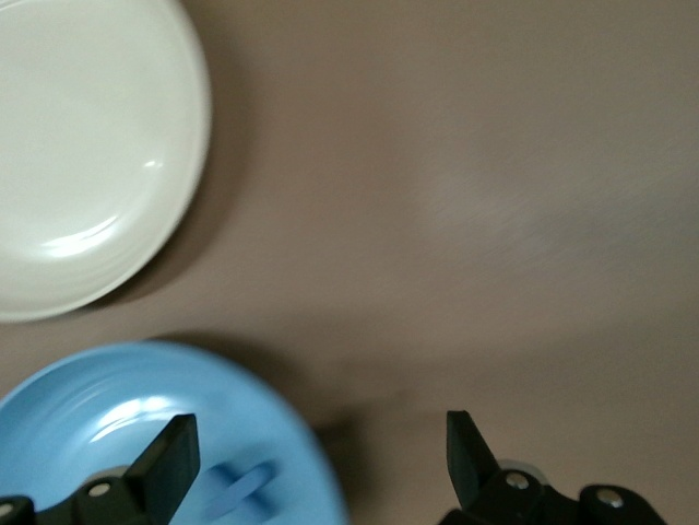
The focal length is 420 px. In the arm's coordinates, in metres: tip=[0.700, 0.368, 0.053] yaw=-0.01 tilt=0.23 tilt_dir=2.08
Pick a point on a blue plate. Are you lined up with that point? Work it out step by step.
Blue plate: pixel (83, 416)
Spot straight below the gripper: (341, 388)
Offset right in the picture ≈ -0.137 m
Offset up in the picture ≈ -0.013 m
Picture right, in the arm's axes = (cos(yaw), sin(yaw)) = (cos(-0.01), sin(-0.01)) = (1.000, -0.010)
Picture up, in the arm's axes = (-sin(yaw), cos(yaw)) = (0.010, 1.000)
Move = offset right × picture right + offset up × picture up = -0.137 × (1.000, -0.010) + (-0.013) × (0.010, 1.000) = (-0.137, -0.012) m
New position = tip + move = (0.700, 0.368) + (-0.137, -0.012) = (0.563, 0.356) m
Length of the move = √((-0.137)² + (-0.012)²) = 0.138 m
Lined up (within 0.02 m)? 0.138 ≥ 0.02, so no
